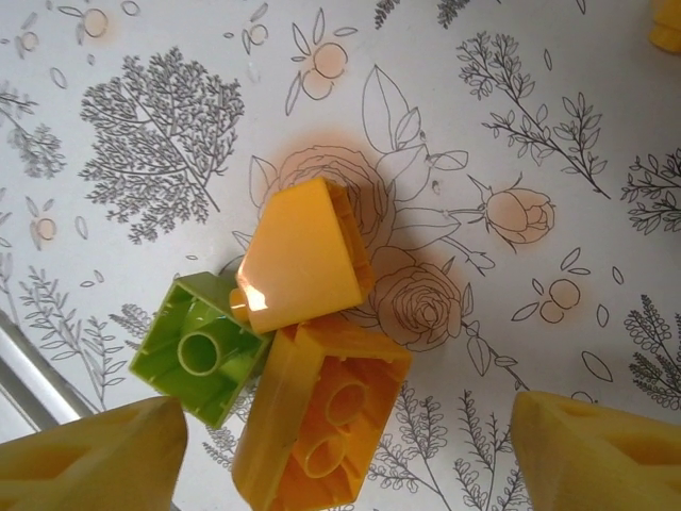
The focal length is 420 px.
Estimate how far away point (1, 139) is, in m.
0.146
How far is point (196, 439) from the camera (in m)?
0.143
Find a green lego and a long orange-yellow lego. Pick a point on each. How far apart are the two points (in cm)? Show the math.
Green lego: at (202, 346), depth ≈ 12.1 cm
Long orange-yellow lego: at (319, 425), depth ≈ 10.8 cm
Difference in the image plane ≈ 3.9 cm
Depth difference = 12.1 − 10.8 = 1.3 cm
Total distance = √(difference in the image plane² + depth difference²) = √(3.9² + 1.3²) = 4.1 cm
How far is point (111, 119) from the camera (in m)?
0.139
